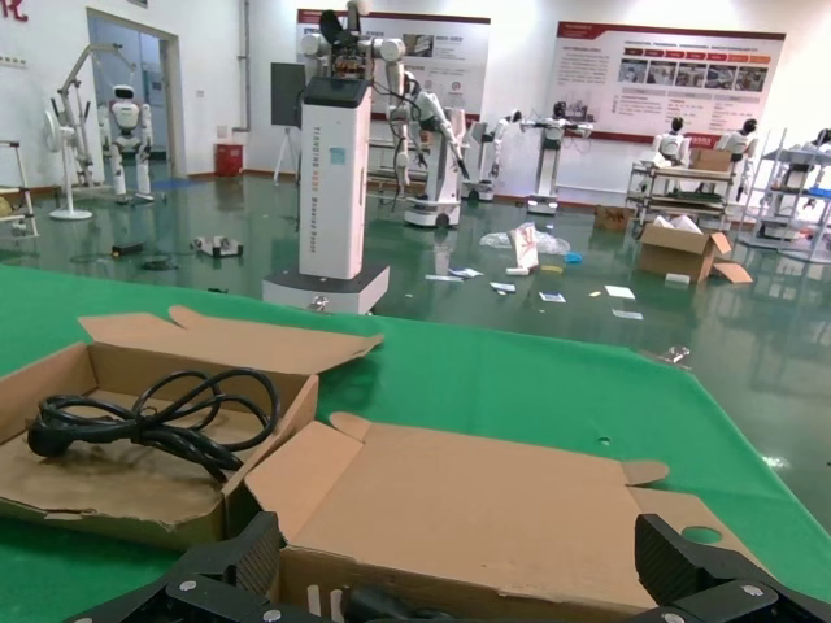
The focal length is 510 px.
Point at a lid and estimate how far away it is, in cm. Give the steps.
Location: (217, 340)
Endpoints: (81, 318), (359, 358)
Size in pixels = sqrt((359 - 81)^2 + (358 - 318)^2) = 281 px
Real size: about 30.9 cm
Distance = focal length * real size / size in pixels = 510 * 30.9 / 281 = 56.1 cm
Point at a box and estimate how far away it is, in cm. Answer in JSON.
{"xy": [122, 489], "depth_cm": 39.1}
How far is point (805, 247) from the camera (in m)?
5.803
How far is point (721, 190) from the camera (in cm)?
607.9
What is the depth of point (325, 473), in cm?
37.8
